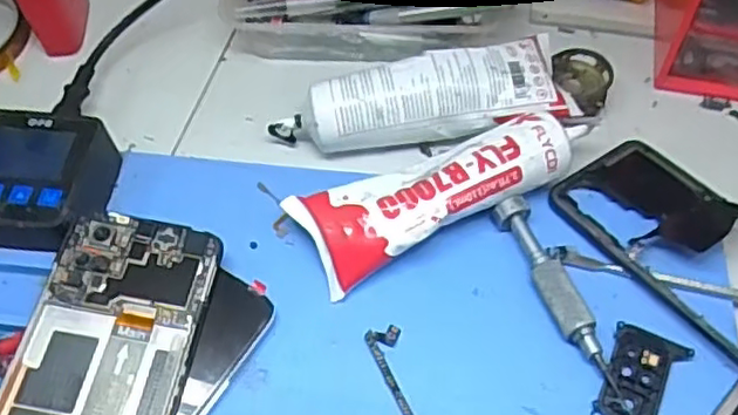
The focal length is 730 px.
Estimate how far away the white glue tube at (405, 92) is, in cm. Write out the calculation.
Edge pixels: (267, 128), (551, 74)
True size parallel to the image plane ≈ 15.9 cm
Size in pixels = √((551 − 267)² + (128 − 74)²) = 289 px
Distance from the camera = focal length × true size ÷ size in pixels = 730 × 15.9 ÷ 289 = 40.2 cm
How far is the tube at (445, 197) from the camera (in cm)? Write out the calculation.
Edge pixels: (323, 268), (588, 125)
True size parallel to the image plane ≈ 15.0 cm
Size in pixels = √((588 − 323)² + (268 − 125)²) = 301 px
Distance from the camera = focal length × true size ÷ size in pixels = 730 × 15.0 ÷ 301 = 36.4 cm
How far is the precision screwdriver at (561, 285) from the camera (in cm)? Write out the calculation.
Edge pixels: (502, 200), (621, 399)
True size parallel to the image plane ≈ 10.8 cm
Size in pixels = √((621 − 502)² + (399 − 200)²) = 232 px
Distance from the camera = focal length × true size ÷ size in pixels = 730 × 10.8 ÷ 232 = 34.0 cm
